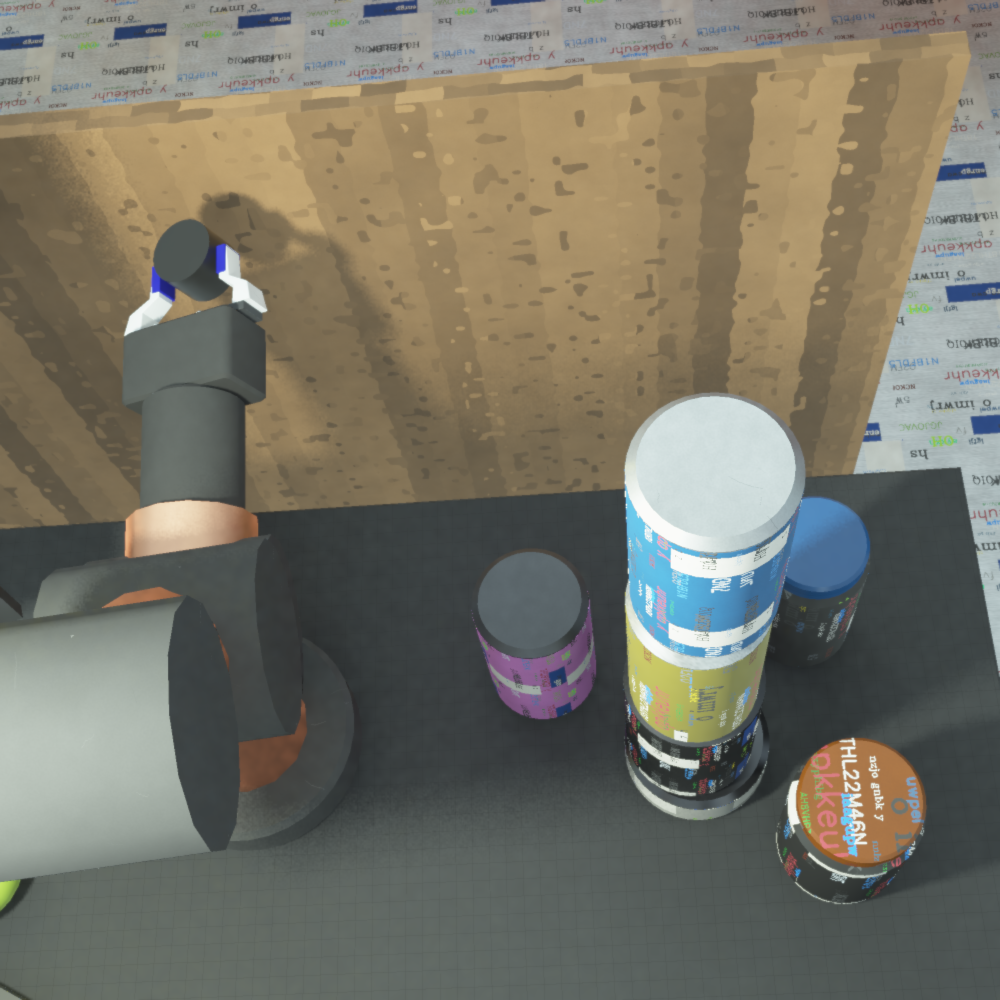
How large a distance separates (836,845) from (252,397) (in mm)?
439

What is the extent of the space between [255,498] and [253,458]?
8.7 centimetres

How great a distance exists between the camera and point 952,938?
2.662ft

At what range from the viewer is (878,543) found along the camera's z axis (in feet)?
3.016

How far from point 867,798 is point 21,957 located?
1.662 feet

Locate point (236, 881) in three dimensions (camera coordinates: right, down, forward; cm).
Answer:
(-16.0, 23.1, 86.5)

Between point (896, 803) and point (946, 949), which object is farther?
point (946, 949)

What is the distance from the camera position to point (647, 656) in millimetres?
637

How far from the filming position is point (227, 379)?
86.8cm

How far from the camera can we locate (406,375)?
121.8 cm

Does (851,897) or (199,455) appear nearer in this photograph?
(851,897)

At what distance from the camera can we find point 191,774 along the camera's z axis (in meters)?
0.540

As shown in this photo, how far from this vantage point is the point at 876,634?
2.930ft

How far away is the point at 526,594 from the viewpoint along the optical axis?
2.611ft

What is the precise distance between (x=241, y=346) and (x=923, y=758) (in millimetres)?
485

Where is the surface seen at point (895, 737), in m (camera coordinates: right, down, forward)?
(0.239, 0.144, 0.864)

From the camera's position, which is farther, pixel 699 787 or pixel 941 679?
pixel 941 679

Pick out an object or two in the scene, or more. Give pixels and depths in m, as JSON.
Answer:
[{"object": "can", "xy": [536, 632], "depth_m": 0.786}]
